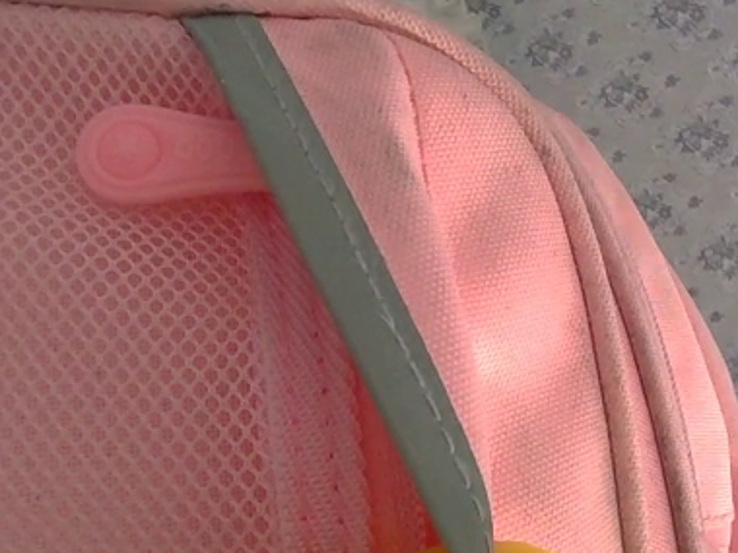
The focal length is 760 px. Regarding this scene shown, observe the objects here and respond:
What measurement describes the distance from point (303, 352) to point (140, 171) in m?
0.032

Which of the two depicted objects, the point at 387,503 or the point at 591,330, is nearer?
the point at 387,503

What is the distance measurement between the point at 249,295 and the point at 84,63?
1.55 inches

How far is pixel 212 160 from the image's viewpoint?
0.106m

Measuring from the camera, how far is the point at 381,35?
11.8 centimetres

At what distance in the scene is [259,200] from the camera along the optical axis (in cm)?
10.7

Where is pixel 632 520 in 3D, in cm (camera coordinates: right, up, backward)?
(4.3, -4.0, -12.0)

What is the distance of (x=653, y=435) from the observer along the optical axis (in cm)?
13.0

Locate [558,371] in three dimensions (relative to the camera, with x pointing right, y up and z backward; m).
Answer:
(0.031, -0.015, -0.121)

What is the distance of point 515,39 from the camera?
764mm

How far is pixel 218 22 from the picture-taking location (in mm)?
110

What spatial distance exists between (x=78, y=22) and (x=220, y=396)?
0.055m

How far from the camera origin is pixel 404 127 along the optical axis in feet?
0.369

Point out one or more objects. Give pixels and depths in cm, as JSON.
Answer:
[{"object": "student bag", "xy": [74, 319], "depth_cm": 10.5}]

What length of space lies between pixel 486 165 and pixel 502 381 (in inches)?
1.36

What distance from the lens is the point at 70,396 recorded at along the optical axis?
0.342 feet

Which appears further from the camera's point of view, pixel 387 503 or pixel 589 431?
pixel 589 431
